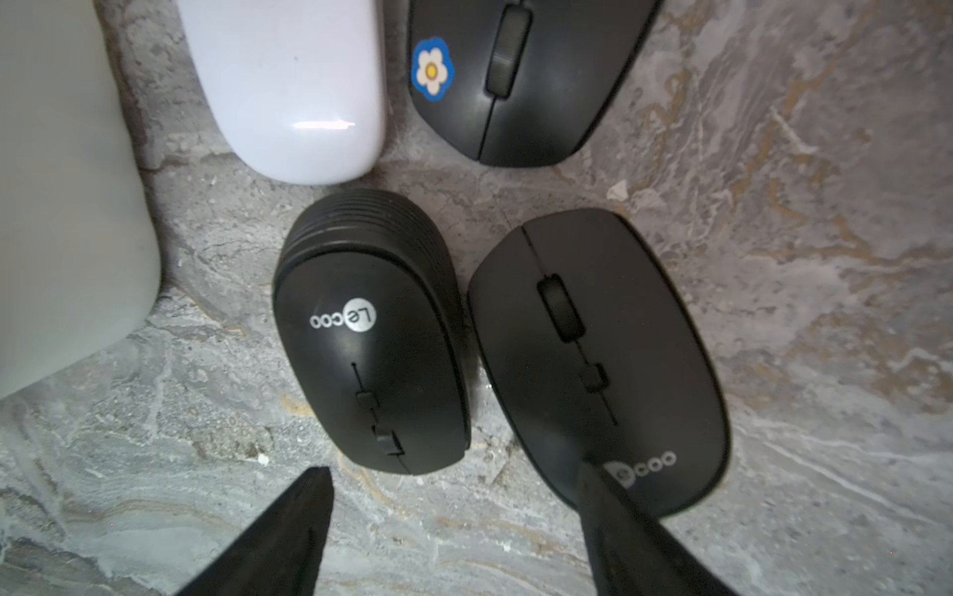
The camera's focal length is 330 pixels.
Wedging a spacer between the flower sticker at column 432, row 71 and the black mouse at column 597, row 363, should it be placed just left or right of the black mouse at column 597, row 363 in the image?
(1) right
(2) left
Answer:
(2) left
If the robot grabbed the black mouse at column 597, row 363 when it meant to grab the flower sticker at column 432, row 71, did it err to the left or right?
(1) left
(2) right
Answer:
(2) right
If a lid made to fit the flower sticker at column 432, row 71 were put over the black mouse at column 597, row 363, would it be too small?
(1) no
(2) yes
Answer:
(2) yes
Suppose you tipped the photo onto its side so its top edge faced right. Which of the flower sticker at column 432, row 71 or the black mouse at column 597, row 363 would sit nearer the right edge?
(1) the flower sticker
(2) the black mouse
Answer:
(1) the flower sticker
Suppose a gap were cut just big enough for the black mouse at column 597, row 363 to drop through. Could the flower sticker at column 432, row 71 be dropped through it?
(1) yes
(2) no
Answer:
(1) yes
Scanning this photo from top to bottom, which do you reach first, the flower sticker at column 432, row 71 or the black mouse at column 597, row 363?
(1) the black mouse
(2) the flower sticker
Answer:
(2) the flower sticker
